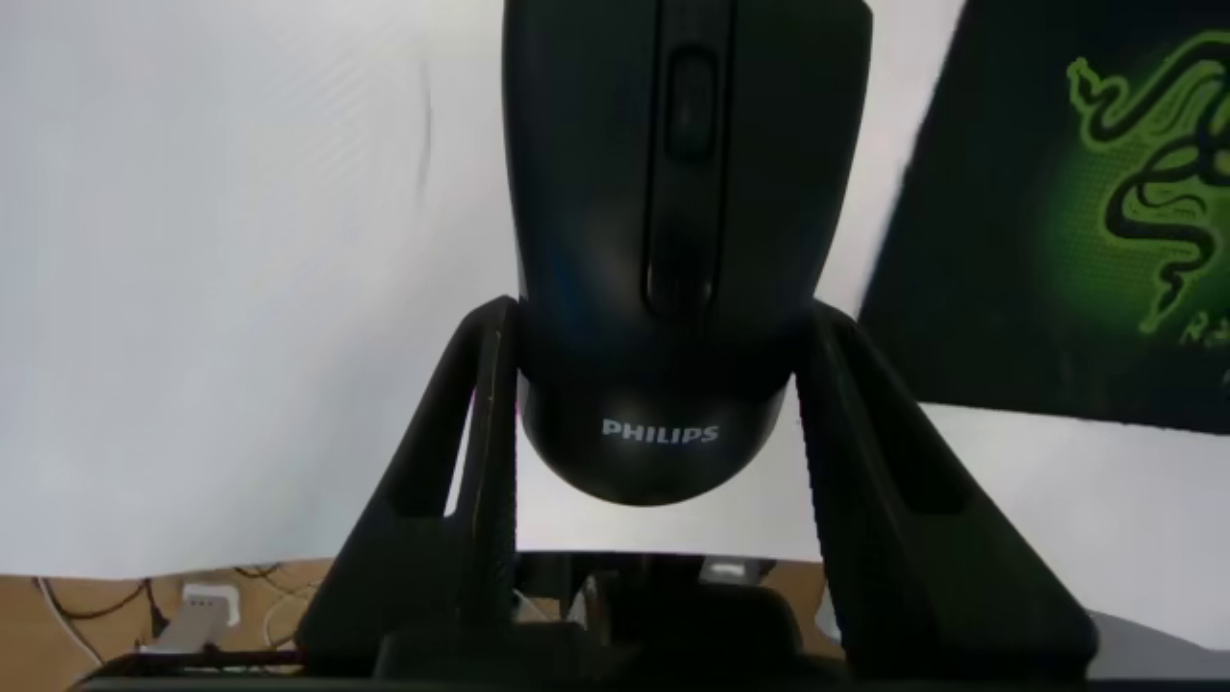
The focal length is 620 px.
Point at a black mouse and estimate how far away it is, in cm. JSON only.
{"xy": [685, 98], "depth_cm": 8.8}
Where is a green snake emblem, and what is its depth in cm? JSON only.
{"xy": [1173, 116], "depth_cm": 28.1}
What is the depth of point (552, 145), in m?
0.092
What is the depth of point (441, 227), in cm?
27.0
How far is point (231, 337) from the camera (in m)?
0.280
